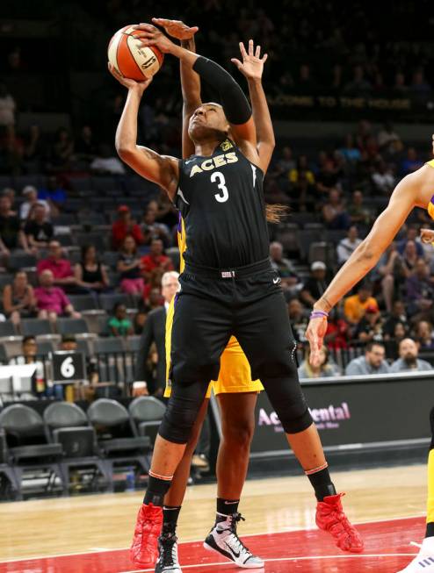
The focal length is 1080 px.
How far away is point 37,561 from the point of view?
6027 millimetres

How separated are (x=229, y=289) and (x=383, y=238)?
0.82m

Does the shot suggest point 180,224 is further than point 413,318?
No

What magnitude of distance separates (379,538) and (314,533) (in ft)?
1.69

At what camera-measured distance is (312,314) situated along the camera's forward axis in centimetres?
451

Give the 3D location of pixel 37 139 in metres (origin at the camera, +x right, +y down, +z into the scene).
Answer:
(-3.18, -2.61, 19.16)

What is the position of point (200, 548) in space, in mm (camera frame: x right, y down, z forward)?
(-91, 1469, 6059)

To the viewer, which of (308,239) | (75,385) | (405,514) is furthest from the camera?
(308,239)

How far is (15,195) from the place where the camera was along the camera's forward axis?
57.2ft

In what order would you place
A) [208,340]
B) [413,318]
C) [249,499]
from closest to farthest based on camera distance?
[208,340] < [249,499] < [413,318]

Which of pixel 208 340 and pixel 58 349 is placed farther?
pixel 58 349

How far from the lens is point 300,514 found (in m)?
7.91

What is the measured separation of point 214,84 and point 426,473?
6.39 metres

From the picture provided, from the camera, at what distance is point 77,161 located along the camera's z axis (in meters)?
19.2

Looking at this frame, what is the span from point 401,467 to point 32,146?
33.2 feet

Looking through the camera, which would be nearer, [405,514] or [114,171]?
[405,514]

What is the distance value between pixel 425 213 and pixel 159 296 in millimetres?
8274

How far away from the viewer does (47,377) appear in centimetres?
1195

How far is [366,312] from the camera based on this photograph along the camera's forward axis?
1518cm

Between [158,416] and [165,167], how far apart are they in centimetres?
647

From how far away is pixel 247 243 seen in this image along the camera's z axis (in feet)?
16.7

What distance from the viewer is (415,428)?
38.5 feet

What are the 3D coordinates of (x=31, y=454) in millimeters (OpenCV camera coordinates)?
(-1795, 1621, 10469)
